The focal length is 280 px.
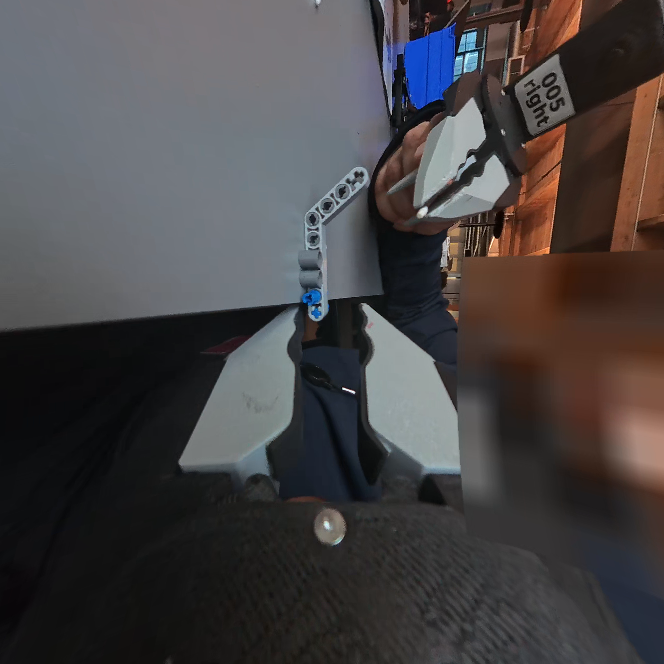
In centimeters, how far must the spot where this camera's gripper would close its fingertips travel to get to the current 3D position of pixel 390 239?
24.5

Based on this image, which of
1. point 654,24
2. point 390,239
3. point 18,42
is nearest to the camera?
point 18,42

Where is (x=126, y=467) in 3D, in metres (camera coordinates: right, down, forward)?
(-0.046, 0.030, 0.062)

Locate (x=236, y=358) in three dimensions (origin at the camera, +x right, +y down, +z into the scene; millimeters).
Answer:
(-33, 9, 95)

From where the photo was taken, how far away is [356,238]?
23.4 centimetres

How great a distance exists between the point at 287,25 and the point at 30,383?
0.214 meters

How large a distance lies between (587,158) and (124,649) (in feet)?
16.209

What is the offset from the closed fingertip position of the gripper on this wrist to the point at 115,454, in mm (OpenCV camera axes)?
(-156, 103, 49)

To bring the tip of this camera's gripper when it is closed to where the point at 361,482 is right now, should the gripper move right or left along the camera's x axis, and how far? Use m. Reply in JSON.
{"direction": "right", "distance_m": 0.023}

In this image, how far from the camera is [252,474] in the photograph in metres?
0.065

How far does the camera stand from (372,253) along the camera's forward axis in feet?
1.100

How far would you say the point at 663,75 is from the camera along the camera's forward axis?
2914 mm

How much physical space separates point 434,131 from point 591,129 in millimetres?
4857

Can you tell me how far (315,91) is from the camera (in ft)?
0.410

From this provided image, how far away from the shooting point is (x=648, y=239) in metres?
3.039

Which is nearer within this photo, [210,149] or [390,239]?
[210,149]

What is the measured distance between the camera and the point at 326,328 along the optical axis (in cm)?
49.2

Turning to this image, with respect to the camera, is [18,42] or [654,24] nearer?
[18,42]

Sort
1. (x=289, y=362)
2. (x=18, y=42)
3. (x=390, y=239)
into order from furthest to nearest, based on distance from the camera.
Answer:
1. (x=390, y=239)
2. (x=289, y=362)
3. (x=18, y=42)

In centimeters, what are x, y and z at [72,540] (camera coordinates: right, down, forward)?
(-16.3, 13.0, 17.5)

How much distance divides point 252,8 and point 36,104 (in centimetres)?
7.5

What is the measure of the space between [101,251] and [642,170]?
4747mm

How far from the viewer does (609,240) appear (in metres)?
3.245

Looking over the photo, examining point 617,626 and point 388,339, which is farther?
point 388,339

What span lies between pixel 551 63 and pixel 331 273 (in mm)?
208

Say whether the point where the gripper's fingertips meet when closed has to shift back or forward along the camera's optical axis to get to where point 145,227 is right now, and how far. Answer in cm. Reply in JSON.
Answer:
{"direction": "back", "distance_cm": 10.3}

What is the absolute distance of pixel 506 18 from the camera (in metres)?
4.498
